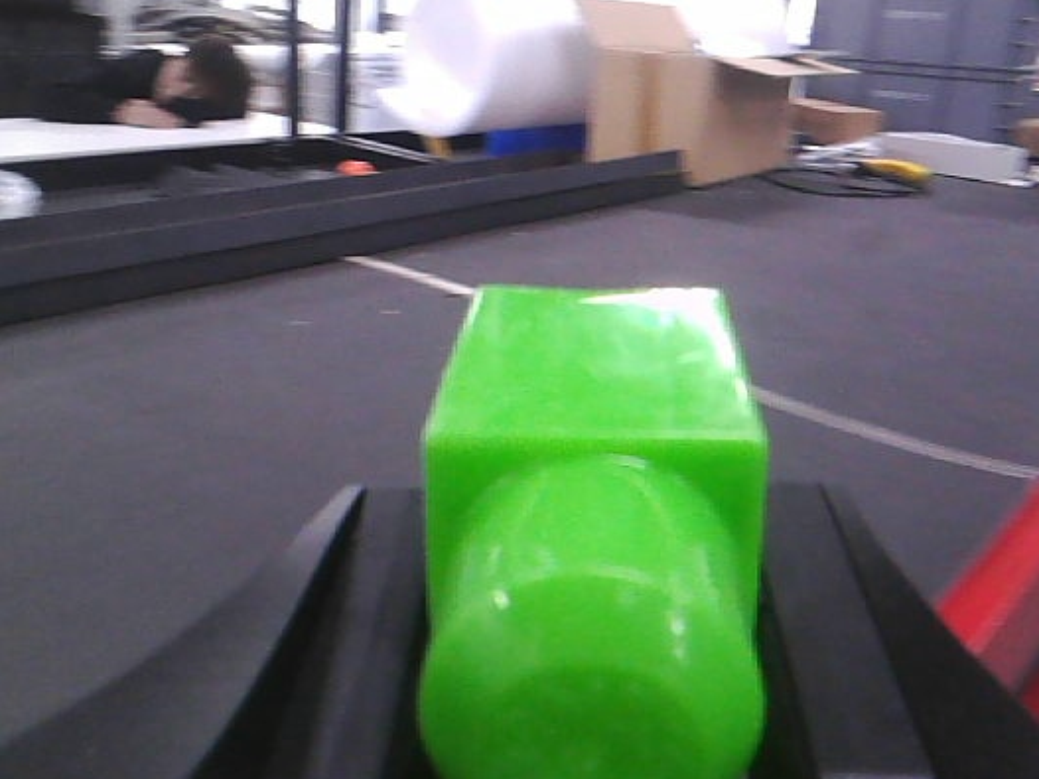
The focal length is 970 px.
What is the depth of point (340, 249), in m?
1.335
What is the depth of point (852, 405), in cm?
92.7
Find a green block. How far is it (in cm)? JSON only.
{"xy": [592, 432], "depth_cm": 9.4}
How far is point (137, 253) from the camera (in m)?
1.144
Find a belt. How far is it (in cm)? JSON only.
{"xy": [204, 411], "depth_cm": 82.5}
